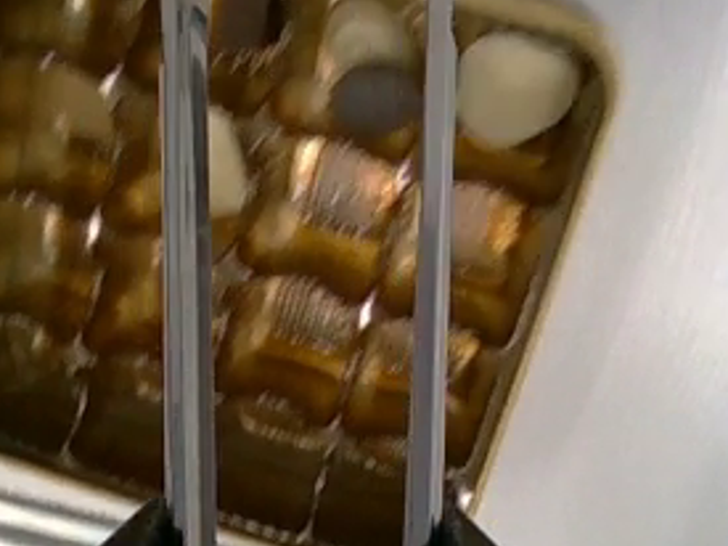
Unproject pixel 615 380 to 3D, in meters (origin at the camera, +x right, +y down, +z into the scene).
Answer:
(0.085, 0.037, 0.354)

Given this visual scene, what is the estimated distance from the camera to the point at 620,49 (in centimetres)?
32.2

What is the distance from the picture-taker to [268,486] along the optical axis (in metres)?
0.335

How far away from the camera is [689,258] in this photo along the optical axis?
337mm

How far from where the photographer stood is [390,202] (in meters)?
0.321

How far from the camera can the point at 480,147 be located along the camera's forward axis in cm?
31.0

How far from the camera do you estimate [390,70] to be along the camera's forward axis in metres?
0.298

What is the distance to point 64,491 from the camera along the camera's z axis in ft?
1.338

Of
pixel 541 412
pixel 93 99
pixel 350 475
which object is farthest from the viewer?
pixel 541 412

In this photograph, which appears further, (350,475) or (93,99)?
(350,475)

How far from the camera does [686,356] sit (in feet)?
1.140

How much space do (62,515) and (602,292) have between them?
231mm

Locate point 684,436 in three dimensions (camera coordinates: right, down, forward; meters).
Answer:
(0.110, 0.056, 0.356)

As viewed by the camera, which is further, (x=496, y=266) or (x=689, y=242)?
(x=689, y=242)

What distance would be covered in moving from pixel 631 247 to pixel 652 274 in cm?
1.1

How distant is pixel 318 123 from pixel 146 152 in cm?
5.3

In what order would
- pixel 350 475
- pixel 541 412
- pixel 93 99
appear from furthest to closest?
pixel 541 412, pixel 350 475, pixel 93 99

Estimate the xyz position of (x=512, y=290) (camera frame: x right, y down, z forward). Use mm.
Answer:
(43, 6, 305)

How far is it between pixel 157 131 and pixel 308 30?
0.179 ft

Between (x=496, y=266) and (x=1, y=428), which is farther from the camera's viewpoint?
(x=1, y=428)

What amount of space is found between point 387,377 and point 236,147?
8.6cm

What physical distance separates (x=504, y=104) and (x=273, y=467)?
0.134m

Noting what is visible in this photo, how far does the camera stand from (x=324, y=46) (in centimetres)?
30.3
